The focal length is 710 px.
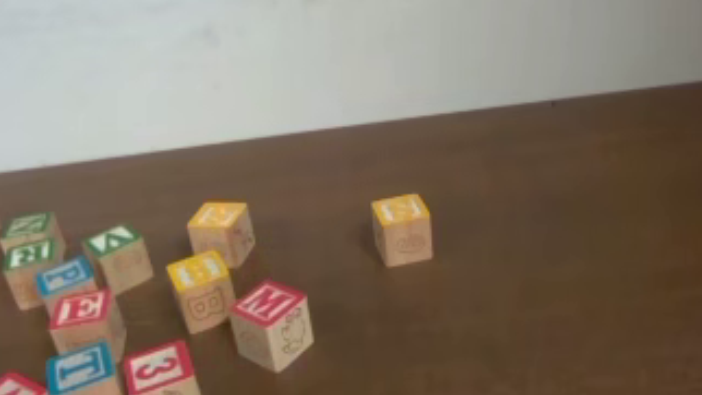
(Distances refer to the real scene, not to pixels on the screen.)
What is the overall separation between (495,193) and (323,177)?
0.439 ft

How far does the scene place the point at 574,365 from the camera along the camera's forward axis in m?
0.346

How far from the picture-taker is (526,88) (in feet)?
2.069

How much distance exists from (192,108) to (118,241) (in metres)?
0.205

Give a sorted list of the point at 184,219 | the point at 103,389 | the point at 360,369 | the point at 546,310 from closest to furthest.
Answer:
the point at 103,389 → the point at 360,369 → the point at 546,310 → the point at 184,219

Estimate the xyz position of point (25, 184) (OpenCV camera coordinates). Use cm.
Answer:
(-28.1, -1.1, 60.2)

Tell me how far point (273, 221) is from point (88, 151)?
9.05 inches

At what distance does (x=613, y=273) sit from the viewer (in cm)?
40.6

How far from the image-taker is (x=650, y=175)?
499 mm

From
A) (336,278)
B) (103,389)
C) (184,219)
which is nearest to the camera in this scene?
(103,389)

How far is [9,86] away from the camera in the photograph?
59.5 centimetres

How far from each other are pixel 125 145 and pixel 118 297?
0.744ft

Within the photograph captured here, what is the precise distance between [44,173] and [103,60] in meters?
0.118

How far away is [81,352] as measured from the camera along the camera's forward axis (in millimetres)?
345

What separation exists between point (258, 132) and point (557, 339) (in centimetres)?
35.4

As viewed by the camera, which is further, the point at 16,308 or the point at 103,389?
the point at 16,308

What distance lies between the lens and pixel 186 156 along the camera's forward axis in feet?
2.032

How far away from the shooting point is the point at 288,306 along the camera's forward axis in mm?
361

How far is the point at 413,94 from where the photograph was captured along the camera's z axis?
0.625 m

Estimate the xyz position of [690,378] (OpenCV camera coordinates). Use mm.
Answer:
(157, 84, 330)

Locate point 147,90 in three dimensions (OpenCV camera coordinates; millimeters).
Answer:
(-175, -92, 605)

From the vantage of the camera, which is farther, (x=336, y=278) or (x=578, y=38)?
(x=578, y=38)

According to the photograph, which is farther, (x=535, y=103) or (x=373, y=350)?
(x=535, y=103)
